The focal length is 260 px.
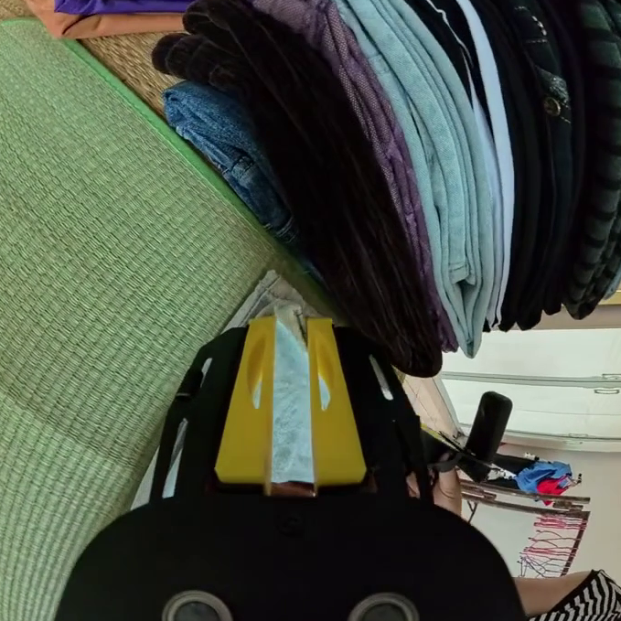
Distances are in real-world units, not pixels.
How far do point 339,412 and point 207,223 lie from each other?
127 mm

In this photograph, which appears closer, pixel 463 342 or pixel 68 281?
pixel 68 281

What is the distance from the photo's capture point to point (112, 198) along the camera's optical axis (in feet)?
0.338

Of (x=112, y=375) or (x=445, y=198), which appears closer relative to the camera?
(x=112, y=375)

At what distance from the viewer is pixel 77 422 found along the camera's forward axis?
0.271ft

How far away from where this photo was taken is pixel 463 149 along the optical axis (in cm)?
10.7

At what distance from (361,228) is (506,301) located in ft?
0.465

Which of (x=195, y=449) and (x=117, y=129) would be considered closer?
(x=195, y=449)

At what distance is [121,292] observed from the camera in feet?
0.348

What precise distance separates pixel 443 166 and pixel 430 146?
1.3 centimetres

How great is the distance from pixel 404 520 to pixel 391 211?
139 mm

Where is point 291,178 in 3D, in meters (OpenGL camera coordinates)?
(-0.009, 0.070, -0.128)

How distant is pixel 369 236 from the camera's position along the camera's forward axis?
5.74 inches

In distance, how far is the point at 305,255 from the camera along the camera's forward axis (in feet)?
0.547

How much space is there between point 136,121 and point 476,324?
29.2cm

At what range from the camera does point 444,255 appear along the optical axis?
166mm

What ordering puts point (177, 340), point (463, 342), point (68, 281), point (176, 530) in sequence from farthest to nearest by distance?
point (463, 342)
point (177, 340)
point (68, 281)
point (176, 530)

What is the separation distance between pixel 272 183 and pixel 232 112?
1.77 inches

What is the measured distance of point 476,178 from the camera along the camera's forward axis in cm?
11.8

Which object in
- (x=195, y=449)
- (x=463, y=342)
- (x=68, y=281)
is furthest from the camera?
(x=463, y=342)

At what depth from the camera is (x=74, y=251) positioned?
8.9cm

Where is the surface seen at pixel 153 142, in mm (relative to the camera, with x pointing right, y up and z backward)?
(-91, 103, -117)

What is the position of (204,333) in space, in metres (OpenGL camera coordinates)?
(-0.059, -0.012, -0.136)
